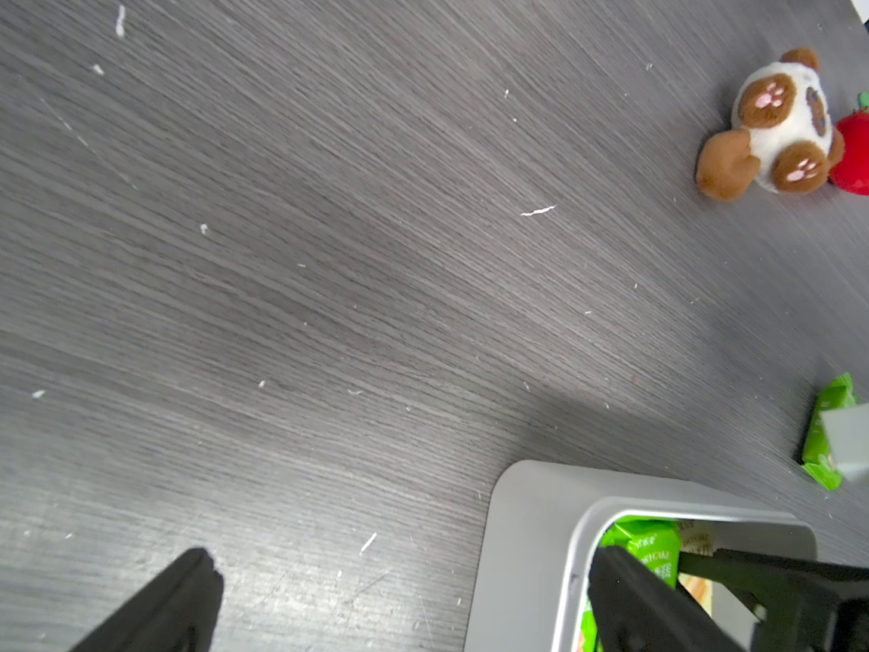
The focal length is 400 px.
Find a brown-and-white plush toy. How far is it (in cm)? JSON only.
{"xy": [782, 145], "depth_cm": 25.1}
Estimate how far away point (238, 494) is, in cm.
15.4
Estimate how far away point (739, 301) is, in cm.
28.6
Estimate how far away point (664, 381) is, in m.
0.254
